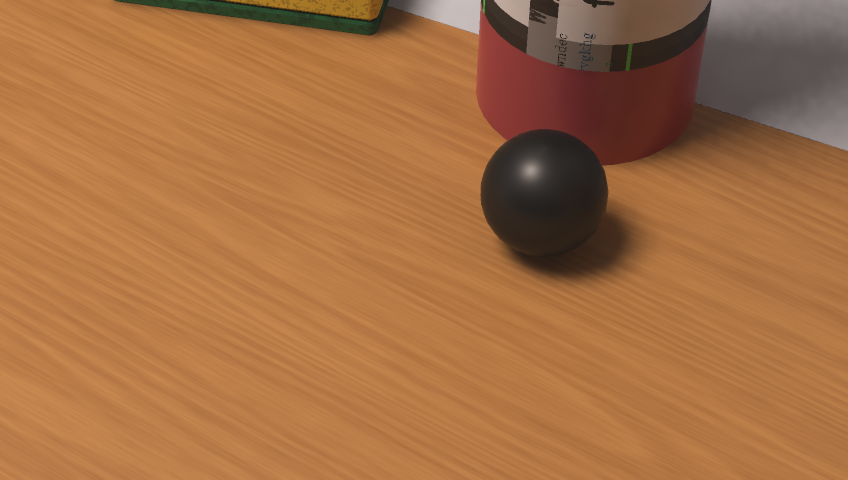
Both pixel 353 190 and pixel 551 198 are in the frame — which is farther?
pixel 353 190

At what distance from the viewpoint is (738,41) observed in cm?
66.2

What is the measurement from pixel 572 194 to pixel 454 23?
5.28 inches

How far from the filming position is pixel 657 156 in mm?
616

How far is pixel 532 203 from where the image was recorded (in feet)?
1.814

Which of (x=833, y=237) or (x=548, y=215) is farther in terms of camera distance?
(x=833, y=237)

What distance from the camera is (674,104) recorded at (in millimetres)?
607

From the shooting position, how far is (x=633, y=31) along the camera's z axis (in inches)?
22.58

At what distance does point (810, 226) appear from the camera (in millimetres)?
593

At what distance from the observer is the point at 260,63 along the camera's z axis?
0.647 metres

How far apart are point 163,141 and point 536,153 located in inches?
5.34

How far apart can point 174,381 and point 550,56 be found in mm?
158

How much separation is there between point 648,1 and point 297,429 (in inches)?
6.72

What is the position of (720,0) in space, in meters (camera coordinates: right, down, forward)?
(0.110, -0.089, 0.680)

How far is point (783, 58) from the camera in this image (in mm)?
655

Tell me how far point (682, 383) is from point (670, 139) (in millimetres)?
108

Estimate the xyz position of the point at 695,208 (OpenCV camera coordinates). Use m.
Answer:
(0.088, -0.010, 0.598)

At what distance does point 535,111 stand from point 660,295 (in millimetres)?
77

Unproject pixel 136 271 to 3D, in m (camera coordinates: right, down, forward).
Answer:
(-0.090, 0.010, 0.571)

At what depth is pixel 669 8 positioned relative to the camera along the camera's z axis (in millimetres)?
573
